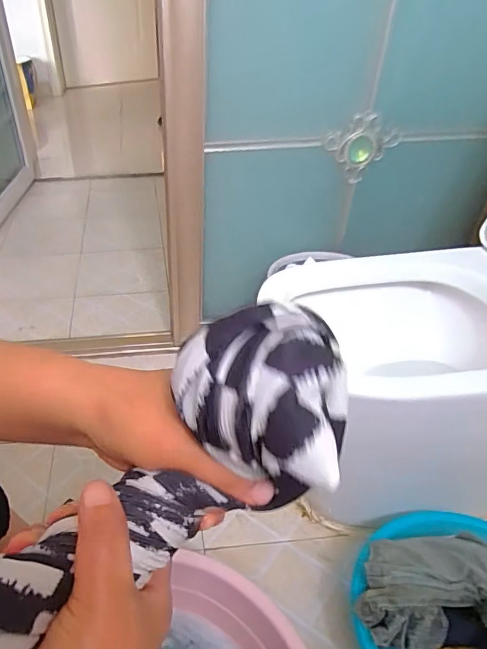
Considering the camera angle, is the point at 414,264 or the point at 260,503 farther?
the point at 414,264

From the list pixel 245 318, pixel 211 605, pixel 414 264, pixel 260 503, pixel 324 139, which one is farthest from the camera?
pixel 324 139

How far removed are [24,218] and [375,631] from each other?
5.801 ft

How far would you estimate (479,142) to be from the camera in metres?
1.132

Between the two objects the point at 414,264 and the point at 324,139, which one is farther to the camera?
the point at 324,139

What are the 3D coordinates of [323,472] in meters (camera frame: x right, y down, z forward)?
(0.030, 0.061, 0.185)

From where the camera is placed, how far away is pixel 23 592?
0.171 metres

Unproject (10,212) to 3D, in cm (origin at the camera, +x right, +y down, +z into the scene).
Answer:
(-91.6, -41.4, 178.9)

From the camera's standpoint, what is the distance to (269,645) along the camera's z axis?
0.609m

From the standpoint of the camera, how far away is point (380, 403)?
2.072 feet

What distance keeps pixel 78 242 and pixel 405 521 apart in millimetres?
1570

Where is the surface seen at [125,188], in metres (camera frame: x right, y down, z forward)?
(-0.560, -0.590, 2.187)

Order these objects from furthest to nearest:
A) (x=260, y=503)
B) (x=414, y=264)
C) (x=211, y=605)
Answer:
(x=414, y=264) > (x=211, y=605) > (x=260, y=503)

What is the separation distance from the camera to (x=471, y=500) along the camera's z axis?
849 millimetres

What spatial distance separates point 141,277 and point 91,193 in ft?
2.493

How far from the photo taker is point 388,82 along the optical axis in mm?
1837

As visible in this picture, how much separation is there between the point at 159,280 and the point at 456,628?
1258mm

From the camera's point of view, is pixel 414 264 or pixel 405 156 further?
pixel 405 156

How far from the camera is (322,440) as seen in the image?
0.185 m

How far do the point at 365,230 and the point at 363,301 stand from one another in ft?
1.069

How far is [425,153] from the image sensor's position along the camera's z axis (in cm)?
112.0

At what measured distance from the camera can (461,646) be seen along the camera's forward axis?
0.661 meters

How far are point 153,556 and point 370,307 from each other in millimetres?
741
